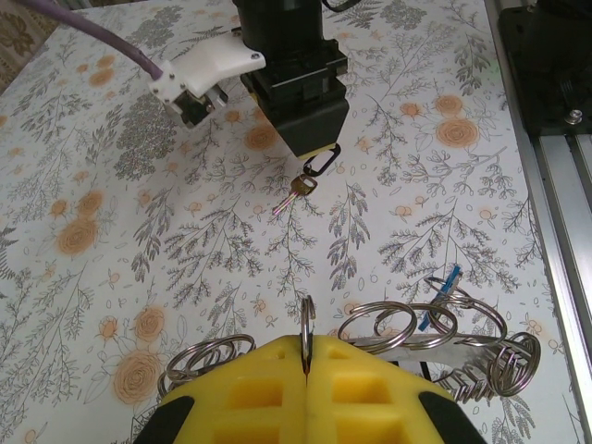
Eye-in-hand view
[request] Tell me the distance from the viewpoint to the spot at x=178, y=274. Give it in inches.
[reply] 12.8 inches
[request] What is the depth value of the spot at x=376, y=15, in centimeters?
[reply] 48.4 centimeters
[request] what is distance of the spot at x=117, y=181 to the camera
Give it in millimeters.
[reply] 405 millimeters
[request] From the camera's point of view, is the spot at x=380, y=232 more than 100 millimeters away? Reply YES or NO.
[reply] YES
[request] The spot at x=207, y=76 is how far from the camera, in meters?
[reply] 0.233 meters
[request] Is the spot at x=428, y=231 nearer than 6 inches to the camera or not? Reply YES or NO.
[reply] NO
